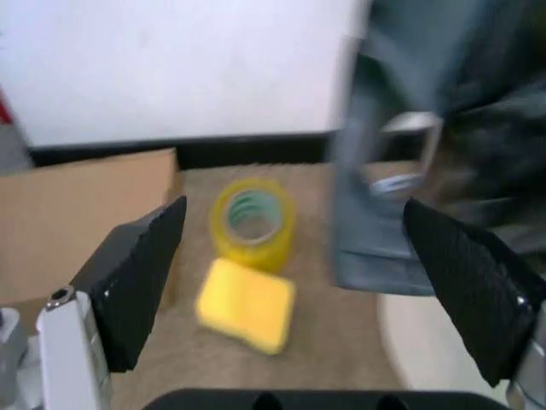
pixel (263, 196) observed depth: 17.4 inches
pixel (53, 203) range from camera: 15.6 inches
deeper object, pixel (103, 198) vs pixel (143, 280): pixel (103, 198)
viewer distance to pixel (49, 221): 15.0 inches
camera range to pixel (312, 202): 19.1 inches
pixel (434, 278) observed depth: 4.1 inches
